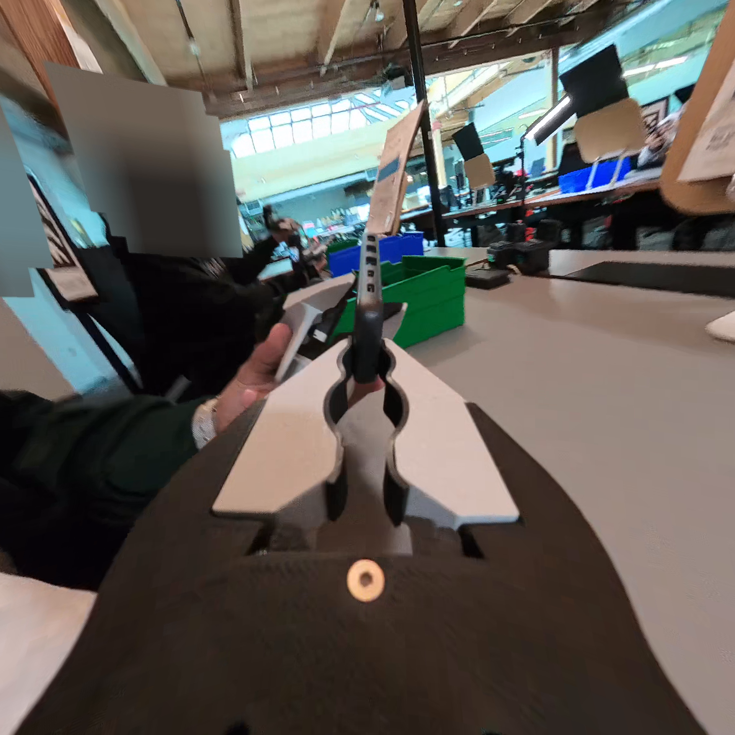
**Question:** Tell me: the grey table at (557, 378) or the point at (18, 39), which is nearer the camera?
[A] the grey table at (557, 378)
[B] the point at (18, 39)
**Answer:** [A]

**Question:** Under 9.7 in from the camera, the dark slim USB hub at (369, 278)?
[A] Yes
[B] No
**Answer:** [A]

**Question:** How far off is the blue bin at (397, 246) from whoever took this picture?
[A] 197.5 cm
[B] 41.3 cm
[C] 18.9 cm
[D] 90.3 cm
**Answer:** [D]

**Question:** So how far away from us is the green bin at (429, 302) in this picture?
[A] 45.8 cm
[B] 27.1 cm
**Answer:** [A]

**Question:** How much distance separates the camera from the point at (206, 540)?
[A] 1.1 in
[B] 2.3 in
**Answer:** [B]

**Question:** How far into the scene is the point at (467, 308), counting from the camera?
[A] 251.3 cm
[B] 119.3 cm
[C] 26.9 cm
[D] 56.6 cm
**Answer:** [D]

